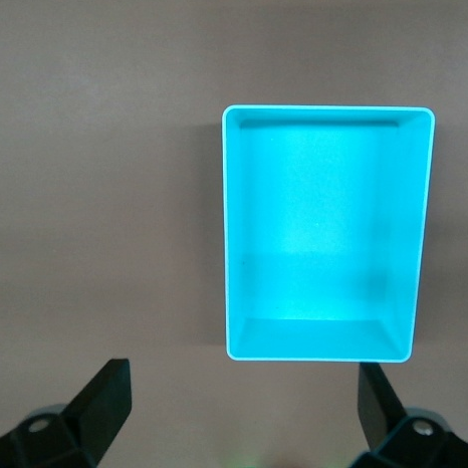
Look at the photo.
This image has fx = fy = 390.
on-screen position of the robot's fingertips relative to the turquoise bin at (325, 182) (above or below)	Below.
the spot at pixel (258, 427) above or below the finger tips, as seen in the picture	Below.
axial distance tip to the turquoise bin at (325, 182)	0.381 meters.
